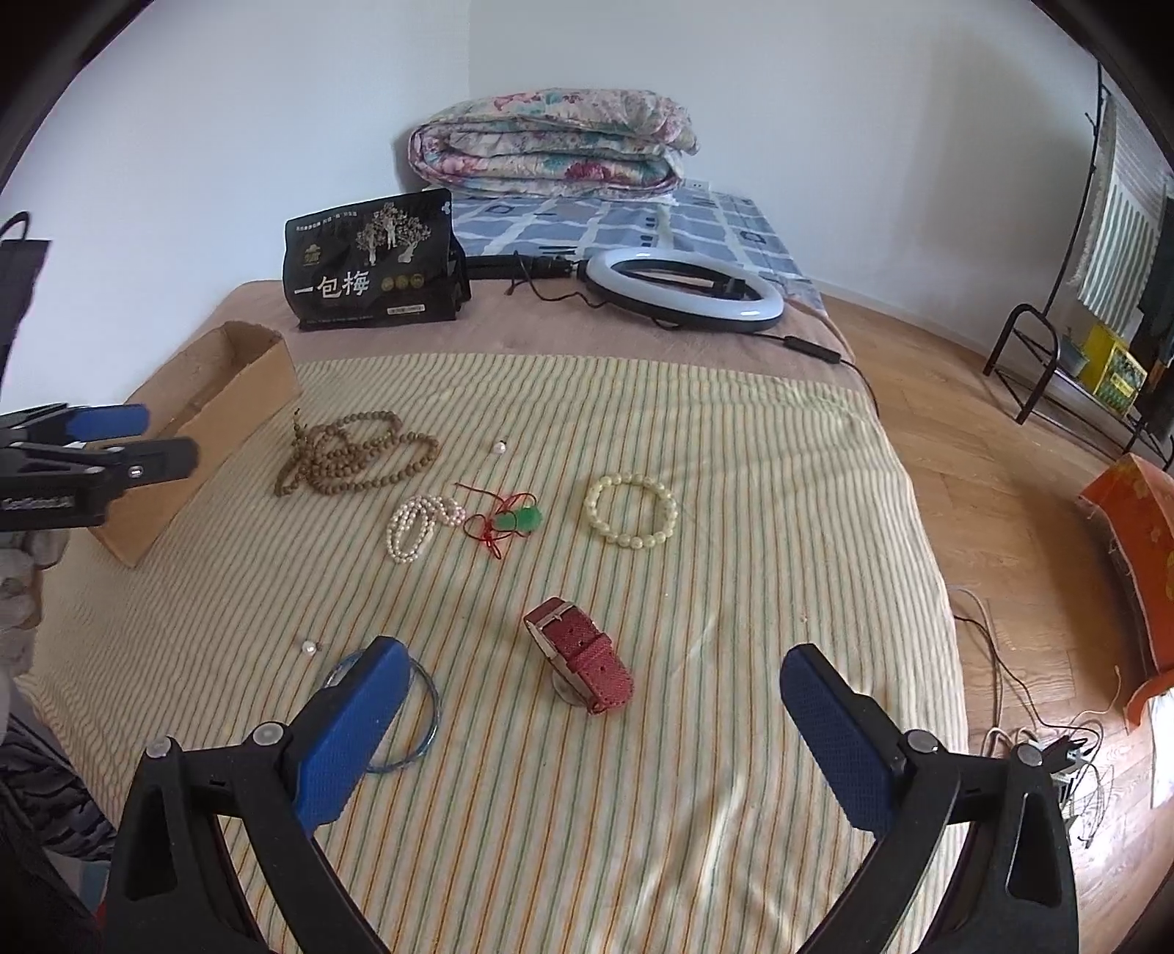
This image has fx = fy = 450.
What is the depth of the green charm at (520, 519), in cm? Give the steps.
Real size ≈ 3.1 cm
Edge pixels: (492, 519), (541, 519)
Size in pixels = 541 - 492 = 49 px
Depth = focal length · real size / size in pixels = 450 · 3.1 / 49 = 28.5 cm
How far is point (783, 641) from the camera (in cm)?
23.6
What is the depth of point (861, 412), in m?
0.379
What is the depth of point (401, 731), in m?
0.196
